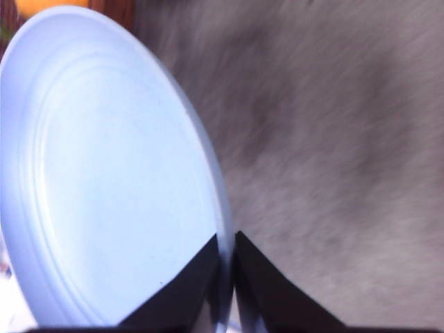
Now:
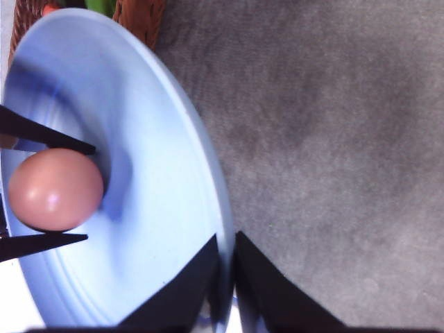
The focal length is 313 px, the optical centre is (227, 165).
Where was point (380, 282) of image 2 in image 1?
[334, 278]
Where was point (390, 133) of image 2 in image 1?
[327, 144]
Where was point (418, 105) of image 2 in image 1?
[346, 118]
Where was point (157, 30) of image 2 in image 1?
hidden
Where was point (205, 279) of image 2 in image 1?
on the gripper
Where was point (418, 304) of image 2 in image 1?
[369, 296]
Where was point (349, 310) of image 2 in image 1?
hidden
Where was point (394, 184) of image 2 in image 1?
[335, 188]
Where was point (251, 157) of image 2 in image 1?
hidden
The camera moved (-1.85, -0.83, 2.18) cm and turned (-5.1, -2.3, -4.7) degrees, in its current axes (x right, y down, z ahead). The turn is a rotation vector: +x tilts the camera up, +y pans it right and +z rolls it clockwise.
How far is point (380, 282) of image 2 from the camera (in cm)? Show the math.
In image 1: (334, 278)
Lens distortion: small
Corrected for the turn = (334, 278) rotated by (5.1, 2.3, 4.7) degrees = (336, 257)
Disparity in x = 336 - 380 = -44 px
Pixels from centre = 336 - 227 = 109 px
Depth = (focal length * move right - pixels from centre * move ahead) / disparity = (313 * (-1.85) - 109 * 2.18) / (-44) = (-579.05 - 237.62) / (-44) = -816.67 / (-44) = 18.6 cm
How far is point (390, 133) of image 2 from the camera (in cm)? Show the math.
In image 1: (327, 144)
Lens distortion: small
Corrected for the turn = (327, 144) rotated by (5.1, 2.3, 4.7) degrees = (345, 124)
Disparity in x = 345 - 390 = -45 px
Pixels from centre = 345 - 227 = 118 px
Depth = (focal length * move right - pixels from centre * move ahead) / disparity = (313 * (-1.85) - 118 * 2.18) / (-45) = (-579.05 - 257.24) / (-45) = -836.29 / (-45) = 18.6 cm
